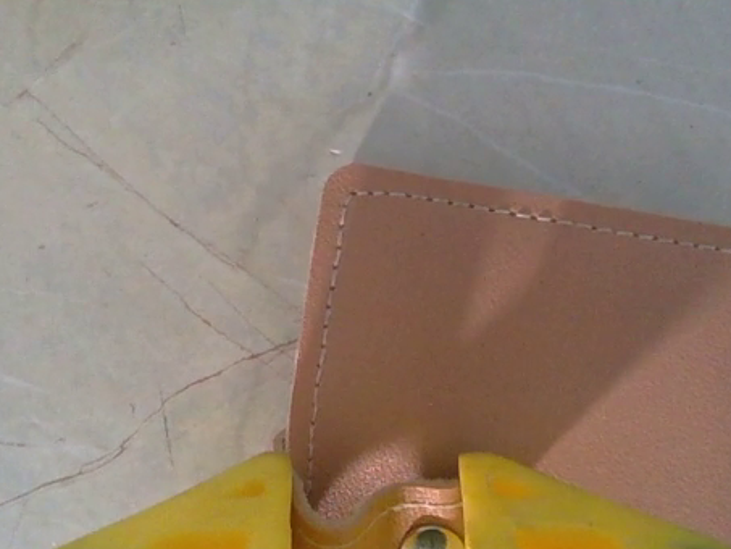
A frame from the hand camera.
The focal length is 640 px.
how far the spot at [691, 459] from the spot at [534, 415]
(Unit: cm)

2.6 cm

what depth is the spot at [691, 459] at
(Unit: cm)

9.5 cm

What's the z-distance of the spot at [609, 97] from the camera? (Unit: cm)

10.5 cm

How far are the spot at [152, 146] and the spot at [609, 97] from each other? (Unit: cm)

7.5 cm

What depth does the camera see the spot at [534, 415] at? (Unit: cm)

9.0 cm

